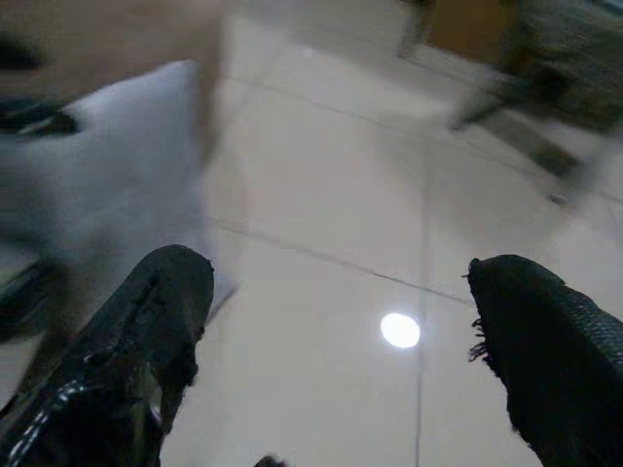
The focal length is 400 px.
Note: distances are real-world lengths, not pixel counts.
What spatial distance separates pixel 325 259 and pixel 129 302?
74.0cm

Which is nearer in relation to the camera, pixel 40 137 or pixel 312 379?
pixel 40 137

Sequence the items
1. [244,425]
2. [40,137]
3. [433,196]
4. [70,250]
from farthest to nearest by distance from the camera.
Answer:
[433,196] → [244,425] → [70,250] → [40,137]

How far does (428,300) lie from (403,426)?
0.831 ft

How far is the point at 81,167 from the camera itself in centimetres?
36.1

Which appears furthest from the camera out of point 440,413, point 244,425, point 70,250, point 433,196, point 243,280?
point 433,196

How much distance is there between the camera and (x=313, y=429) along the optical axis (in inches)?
23.35

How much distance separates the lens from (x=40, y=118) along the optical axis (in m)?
0.336

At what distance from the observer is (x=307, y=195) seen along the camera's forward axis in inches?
35.29

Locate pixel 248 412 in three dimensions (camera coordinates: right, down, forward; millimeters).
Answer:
(-94, 270, 587)

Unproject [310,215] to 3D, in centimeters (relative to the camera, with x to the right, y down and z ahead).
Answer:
(-0.4, -3.4, 86.2)

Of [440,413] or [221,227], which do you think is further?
[221,227]

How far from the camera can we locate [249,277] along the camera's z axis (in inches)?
29.25

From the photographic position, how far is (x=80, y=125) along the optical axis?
357 mm

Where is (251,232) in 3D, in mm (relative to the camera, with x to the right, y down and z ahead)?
(-123, 2, 806)

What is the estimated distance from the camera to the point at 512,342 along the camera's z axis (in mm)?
81

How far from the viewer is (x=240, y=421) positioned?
1.889 feet

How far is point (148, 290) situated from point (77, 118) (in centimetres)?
35.8

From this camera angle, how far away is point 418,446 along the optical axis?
613 mm

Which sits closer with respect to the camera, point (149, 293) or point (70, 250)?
point (149, 293)

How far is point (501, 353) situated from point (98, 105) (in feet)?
1.337

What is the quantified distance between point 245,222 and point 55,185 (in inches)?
18.77

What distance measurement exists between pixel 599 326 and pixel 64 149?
0.399 meters
